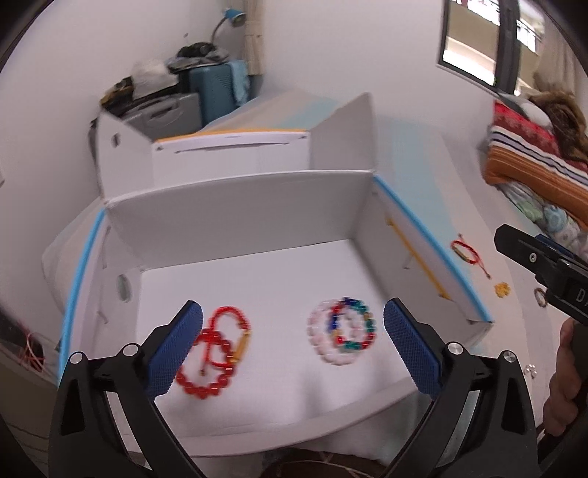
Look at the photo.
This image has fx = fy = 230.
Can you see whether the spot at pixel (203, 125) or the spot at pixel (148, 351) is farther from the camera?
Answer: spot at pixel (203, 125)
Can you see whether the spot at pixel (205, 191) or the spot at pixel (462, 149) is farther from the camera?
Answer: spot at pixel (462, 149)
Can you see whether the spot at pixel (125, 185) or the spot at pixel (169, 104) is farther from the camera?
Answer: spot at pixel (169, 104)
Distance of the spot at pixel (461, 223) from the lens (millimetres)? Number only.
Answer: 433
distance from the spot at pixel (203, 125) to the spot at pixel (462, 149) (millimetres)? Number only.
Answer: 1309
